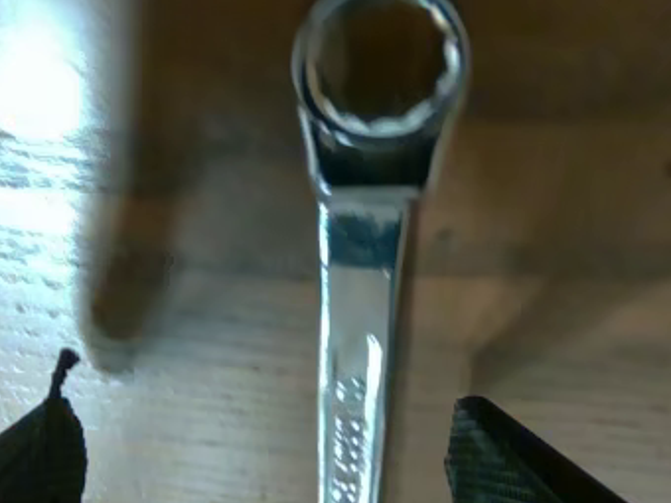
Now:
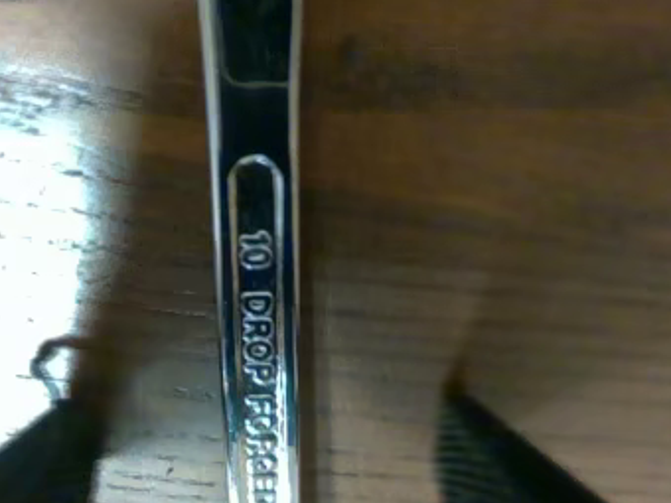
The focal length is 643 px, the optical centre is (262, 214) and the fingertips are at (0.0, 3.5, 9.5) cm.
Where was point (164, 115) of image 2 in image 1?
[272, 279]
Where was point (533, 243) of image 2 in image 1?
[586, 369]
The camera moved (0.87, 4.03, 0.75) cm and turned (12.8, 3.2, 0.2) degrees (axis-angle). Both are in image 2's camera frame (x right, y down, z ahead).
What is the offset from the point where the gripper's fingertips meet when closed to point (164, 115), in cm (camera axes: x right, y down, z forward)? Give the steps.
Match in image 1: (272, 279)
Lens distortion: small
Corrected for the turn = (272, 279) rotated by (-12.8, -3.2, -0.2) degrees = (236, 430)
Disparity in y = 430 − 115 = 315 px
Pixels from centre = 430 − 214 = 216 px
Depth = (focal length × move down − pixels from centre × move ahead) / disparity = (643 × 4.03 − 216 × 0.75) / 315 = (2591.29 − 162) / 315 = 2429.29 / 315 = 7.7 cm
Right of the camera = (x − centre x) × depth / focal length = (164 − 262) × 7.7 / 643 = -1.2 cm
Down from the camera = (y − centre y) × depth / focal length = (115 − 214) × 7.7 / 643 = -1.2 cm
From the fingertips = (right, down, depth) − fingertips = (-1.2, -1.2, 7.7) − (0.0, 3.5, 9.5) = (-1.2, -4.7, -1.8) cm
Would closing now pinch that exact spot? no
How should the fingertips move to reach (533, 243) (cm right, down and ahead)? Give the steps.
Match in image 1: (586, 369)
Lens distortion: small
Corrected for the turn = (586, 369) rotated by (-12.8, -3.2, -0.2) degrees = (567, 525)
Disparity in y = 525 − 243 = 282 px
Pixels from centre = 525 − 214 = 311 px
Depth = (focal length × move down − pixels from centre × move ahead) / disparity = (643 × 4.03 − 311 × 0.75) / 282 = (2591.29 − 233.25) / 282 = 2358.04 / 282 = 8.4 cm
Right of the camera = (x − centre x) × depth / focal length = (533 − 262) × 8.4 / 643 = 3.5 cm
Down from the camera = (y − centre y) × depth / focal length = (243 − 214) × 8.4 / 643 = 0.4 cm
From the fingertips = (right, down, depth) − fingertips = (3.5, 0.4, 8.4) − (0.0, 3.5, 9.5) = (3.5, -3.1, -1.1) cm
Would closing now pinch that exact spot? no
